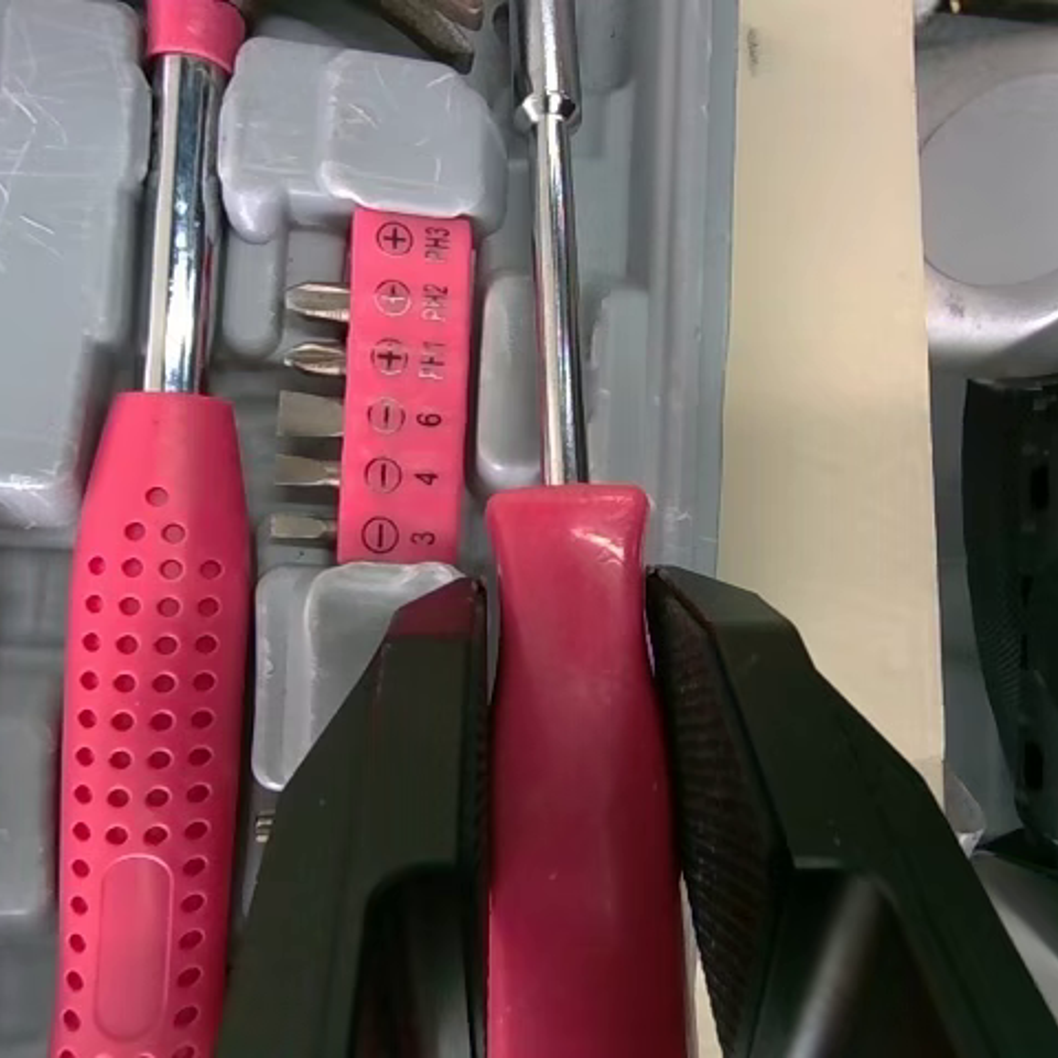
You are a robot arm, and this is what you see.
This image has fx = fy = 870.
Q: If you measured the pink bit holder with a tape, what would you get along its longest side?
A. 49 millimetres
B. 83 millimetres
A: A. 49 millimetres
Q: Which is closest to the camera between the pink bit holder and the red-handled screwdriver?
A. the red-handled screwdriver
B. the pink bit holder
A: A. the red-handled screwdriver
Q: How long would a straight line from the red-handled screwdriver to the pink bit holder be?
A. 21 millimetres
B. 58 millimetres
C. 35 millimetres
A: B. 58 millimetres
Q: How wide is the pink bit holder where the fingers would close on it?
A: 17 millimetres
